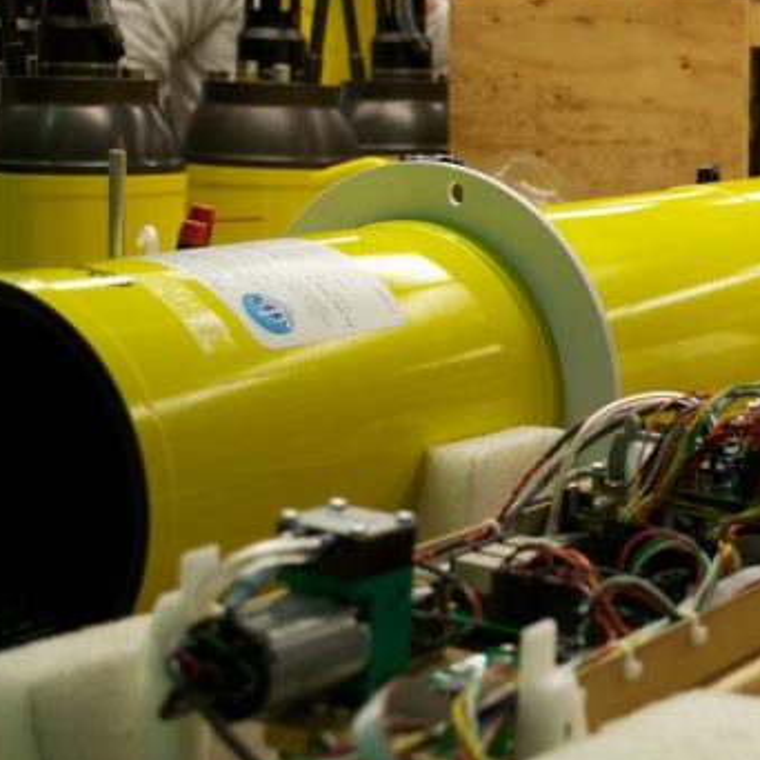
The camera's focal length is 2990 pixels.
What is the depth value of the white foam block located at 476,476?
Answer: 219.5 centimeters
